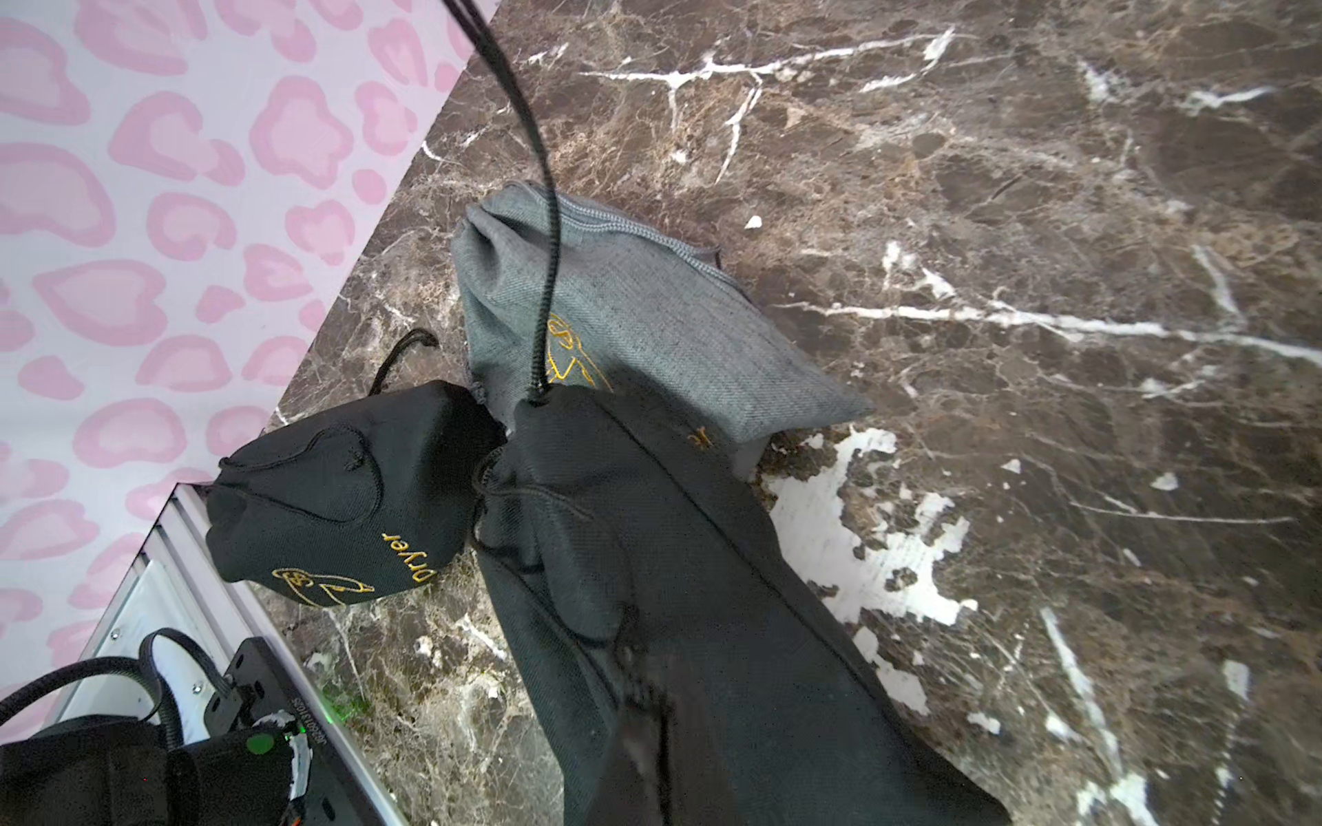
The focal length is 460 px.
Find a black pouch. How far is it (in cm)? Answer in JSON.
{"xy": [341, 500], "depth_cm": 25.4}
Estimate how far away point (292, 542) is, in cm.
27.0
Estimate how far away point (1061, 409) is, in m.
0.212
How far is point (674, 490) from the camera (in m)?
0.166
